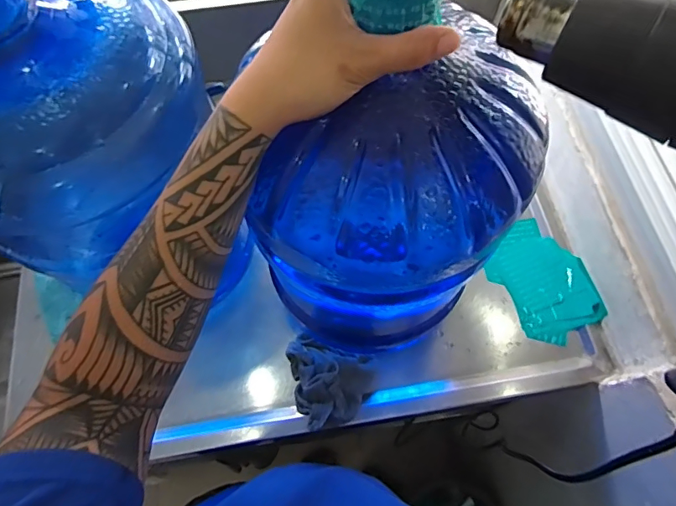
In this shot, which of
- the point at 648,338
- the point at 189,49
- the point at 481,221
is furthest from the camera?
the point at 648,338

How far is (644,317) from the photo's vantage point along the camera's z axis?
54.3 centimetres

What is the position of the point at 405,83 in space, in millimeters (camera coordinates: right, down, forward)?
(43, -108, 302)

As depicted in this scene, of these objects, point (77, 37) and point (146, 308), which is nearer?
point (146, 308)

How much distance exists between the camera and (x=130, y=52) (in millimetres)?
363

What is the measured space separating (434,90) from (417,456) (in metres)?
1.198

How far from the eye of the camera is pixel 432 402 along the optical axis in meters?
0.612

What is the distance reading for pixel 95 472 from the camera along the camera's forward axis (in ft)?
0.923

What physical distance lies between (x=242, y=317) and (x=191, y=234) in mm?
408

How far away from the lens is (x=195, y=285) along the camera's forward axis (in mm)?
311

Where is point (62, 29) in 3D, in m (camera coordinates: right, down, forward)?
(-0.202, -0.164, 0.350)

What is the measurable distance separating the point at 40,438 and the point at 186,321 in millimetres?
105

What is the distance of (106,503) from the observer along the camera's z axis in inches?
10.87

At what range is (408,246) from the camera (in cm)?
33.1

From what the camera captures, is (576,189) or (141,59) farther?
(576,189)

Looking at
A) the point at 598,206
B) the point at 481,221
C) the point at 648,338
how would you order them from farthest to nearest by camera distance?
the point at 598,206, the point at 648,338, the point at 481,221

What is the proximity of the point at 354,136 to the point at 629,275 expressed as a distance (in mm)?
431

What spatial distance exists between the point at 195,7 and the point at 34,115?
44.4 cm

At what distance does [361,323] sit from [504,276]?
0.776ft

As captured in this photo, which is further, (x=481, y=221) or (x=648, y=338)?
(x=648, y=338)

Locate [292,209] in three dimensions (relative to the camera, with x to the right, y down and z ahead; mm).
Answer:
(-32, -31, 331)

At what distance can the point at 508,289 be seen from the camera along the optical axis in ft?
2.204

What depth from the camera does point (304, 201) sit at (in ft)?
1.063
